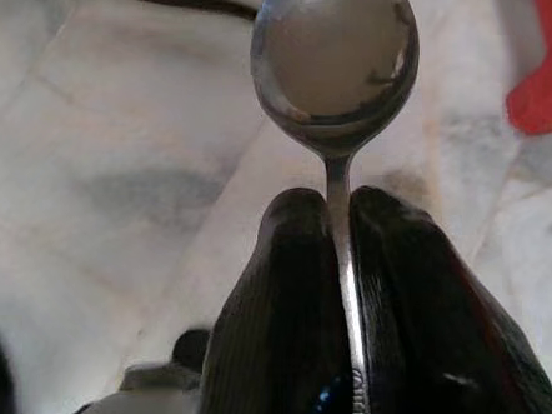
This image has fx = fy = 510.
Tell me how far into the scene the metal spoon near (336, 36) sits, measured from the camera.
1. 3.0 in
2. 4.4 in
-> 2
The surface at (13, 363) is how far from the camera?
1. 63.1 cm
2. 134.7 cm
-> 1
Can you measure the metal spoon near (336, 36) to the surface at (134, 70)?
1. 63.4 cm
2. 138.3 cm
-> 1
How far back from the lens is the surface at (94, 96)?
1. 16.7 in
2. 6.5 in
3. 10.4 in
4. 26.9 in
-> 4
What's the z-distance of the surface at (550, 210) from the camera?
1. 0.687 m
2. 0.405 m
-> 1
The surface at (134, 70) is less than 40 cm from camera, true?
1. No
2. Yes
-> 1
